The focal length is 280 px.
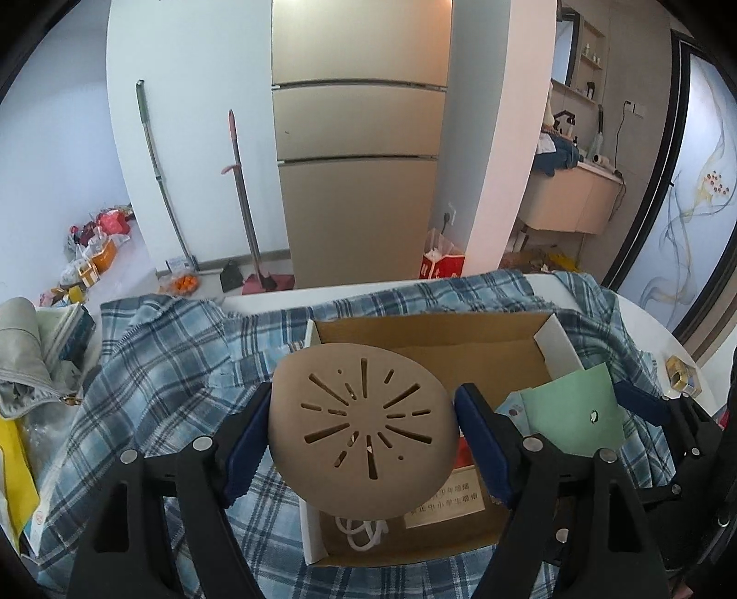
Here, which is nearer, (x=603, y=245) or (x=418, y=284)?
(x=418, y=284)

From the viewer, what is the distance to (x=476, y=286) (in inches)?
13.34

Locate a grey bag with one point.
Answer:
(27, 360)

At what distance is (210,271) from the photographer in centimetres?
148.1

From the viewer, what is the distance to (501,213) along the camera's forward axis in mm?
1121

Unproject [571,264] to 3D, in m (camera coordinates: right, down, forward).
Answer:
(1.554, -0.357, 1.736)

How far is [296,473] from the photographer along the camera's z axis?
8.1 centimetres

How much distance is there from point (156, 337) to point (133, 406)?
3.09 inches

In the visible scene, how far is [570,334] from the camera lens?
0.861ft

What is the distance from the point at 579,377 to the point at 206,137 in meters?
1.490

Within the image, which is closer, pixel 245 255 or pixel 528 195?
pixel 528 195

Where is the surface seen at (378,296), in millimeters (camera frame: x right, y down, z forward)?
(12, -15, 312)

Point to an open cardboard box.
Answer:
[460,341]

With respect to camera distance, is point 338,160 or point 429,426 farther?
point 338,160

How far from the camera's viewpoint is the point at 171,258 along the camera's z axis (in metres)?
1.377

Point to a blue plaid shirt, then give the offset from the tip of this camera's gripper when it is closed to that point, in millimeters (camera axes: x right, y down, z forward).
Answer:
[161,368], offset (-186, 17, 71)

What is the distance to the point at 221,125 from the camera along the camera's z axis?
0.960m

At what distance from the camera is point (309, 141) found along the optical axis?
0.717m

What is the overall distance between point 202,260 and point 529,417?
174.2cm

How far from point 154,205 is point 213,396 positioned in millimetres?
1495
